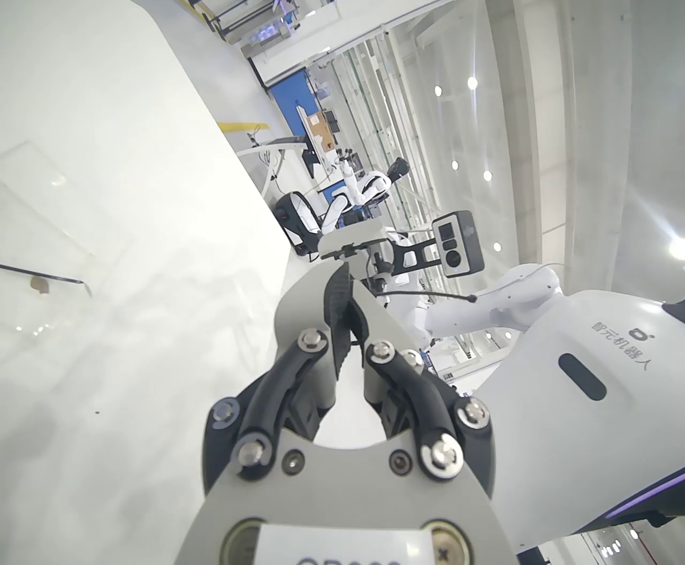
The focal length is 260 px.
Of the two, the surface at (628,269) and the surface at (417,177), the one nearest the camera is the surface at (628,269).
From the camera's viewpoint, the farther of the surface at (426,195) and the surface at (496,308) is the surface at (426,195).
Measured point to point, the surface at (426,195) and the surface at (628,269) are 12.7 ft apart.
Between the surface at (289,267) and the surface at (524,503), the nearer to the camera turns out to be the surface at (524,503).
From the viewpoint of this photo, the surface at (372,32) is 13.3 ft away.
